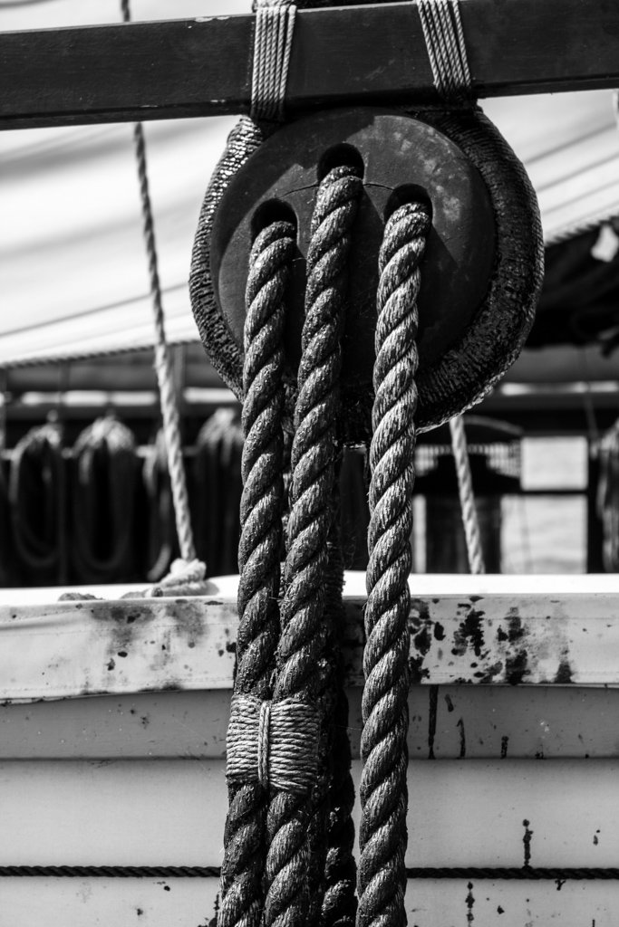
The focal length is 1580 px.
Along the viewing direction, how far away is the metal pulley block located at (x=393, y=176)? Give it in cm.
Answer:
123.2 centimeters
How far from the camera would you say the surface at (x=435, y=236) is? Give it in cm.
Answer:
122.4 centimeters
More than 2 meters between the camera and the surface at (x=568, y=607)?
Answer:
no
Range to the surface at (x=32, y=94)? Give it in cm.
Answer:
129.3 centimeters
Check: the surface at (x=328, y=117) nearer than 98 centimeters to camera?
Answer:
no
